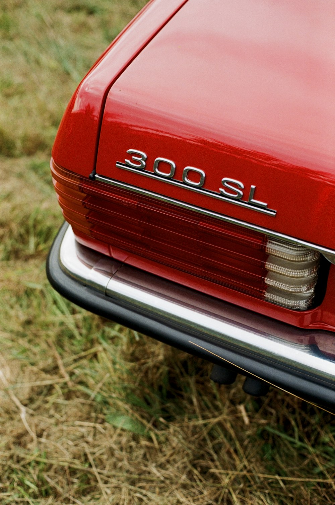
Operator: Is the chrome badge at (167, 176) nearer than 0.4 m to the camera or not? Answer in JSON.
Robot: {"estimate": false}
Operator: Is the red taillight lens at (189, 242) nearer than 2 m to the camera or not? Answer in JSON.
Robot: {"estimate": true}
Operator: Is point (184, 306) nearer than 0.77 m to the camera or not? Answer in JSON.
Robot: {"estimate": false}
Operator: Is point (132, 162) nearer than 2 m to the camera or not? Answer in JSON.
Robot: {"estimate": true}
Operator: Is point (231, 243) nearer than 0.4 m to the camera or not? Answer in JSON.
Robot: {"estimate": false}
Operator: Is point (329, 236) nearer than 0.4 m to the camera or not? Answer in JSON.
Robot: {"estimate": false}
